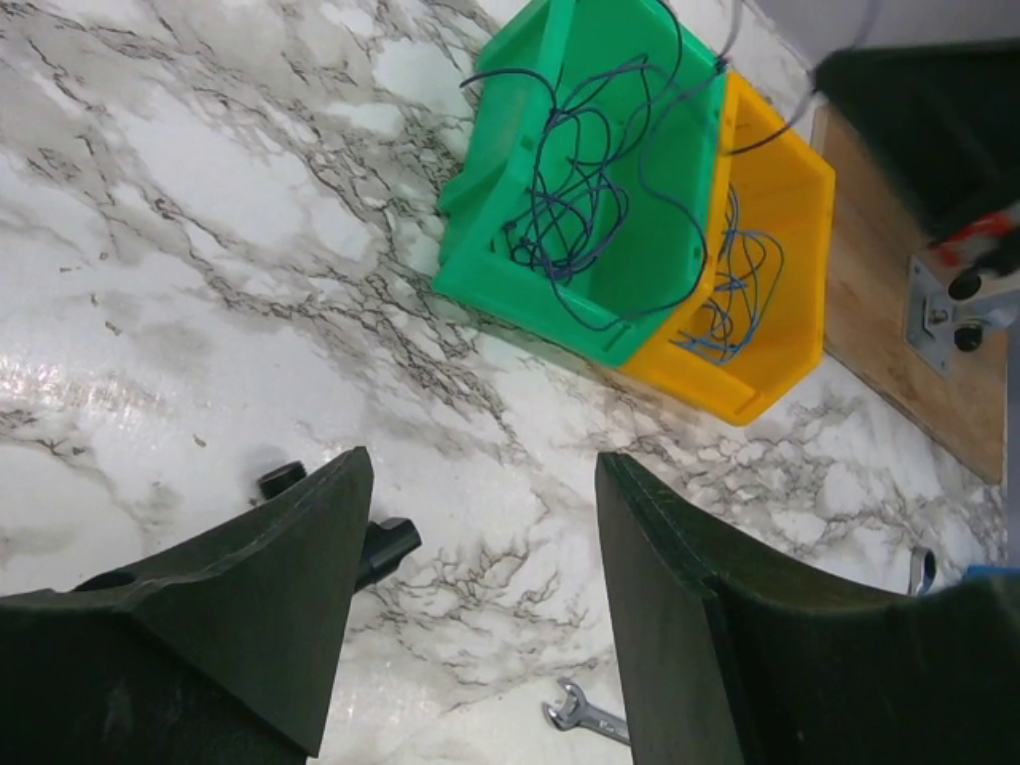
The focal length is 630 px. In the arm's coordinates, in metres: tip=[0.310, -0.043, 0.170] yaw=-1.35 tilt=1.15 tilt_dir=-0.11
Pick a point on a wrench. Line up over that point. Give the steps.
Wrench: at (576, 713)
Going straight down, the gripper lands at: (295, 480)
Gap right in the picture ≈ 0.160 m
Gap up in the picture ≈ -0.127 m
Picture right, in the arm's axes = (cos(yaw), sin(yaw)) = (cos(-1.35), sin(-1.35)) = (0.219, -0.976)
Picture up, in the arm's axes = (-sin(yaw), cos(yaw)) = (0.976, 0.219)
Move = gap right * picture right + gap up * picture up = 0.160 * (0.219, -0.976) + (-0.127) * (0.976, 0.219) = (-0.089, -0.184) m
Goal = tip + move = (0.310, -0.043) + (-0.089, -0.184) = (0.221, -0.227) m
Distance to move = sqrt((-0.089)^2 + (-0.184)^2) = 0.204 m
Lined up already (within 0.02 m)? 0.204 >= 0.02, so no
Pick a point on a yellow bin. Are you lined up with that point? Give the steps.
Yellow bin: at (784, 184)
Going straight down, the gripper lands at: (295, 480)
Gap right in the picture ≈ 0.299 m
Gap up in the picture ≈ 0.201 m
Picture right, in the arm's axes = (cos(yaw), sin(yaw)) = (cos(-1.35), sin(-1.35)) = (0.219, -0.976)
Picture up, in the arm's axes = (-sin(yaw), cos(yaw)) = (0.976, 0.219)
Move = gap right * picture right + gap up * picture up = 0.299 * (0.219, -0.976) + 0.201 * (0.976, 0.219) = (0.262, -0.248) m
Goal = tip + move = (0.310, -0.043) + (0.262, -0.248) = (0.572, -0.291) m
Distance to move = sqrt(0.262^2 + (-0.248)^2) = 0.361 m
Lined up (within 0.02 m)? 0.361 >= 0.02, so no
